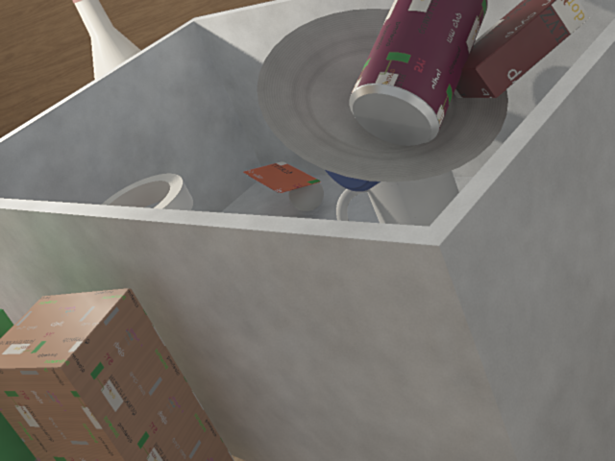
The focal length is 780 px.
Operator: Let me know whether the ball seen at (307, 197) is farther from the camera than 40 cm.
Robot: yep
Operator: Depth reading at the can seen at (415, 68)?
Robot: 52.1 cm
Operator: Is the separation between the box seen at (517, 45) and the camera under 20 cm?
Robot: nope
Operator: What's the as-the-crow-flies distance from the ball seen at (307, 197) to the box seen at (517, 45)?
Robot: 37.2 cm
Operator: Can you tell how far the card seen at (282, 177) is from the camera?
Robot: 87.6 cm
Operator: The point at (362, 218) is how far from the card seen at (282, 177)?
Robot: 11.2 cm
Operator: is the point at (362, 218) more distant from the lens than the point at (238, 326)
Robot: yep
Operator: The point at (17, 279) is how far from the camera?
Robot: 65.8 cm
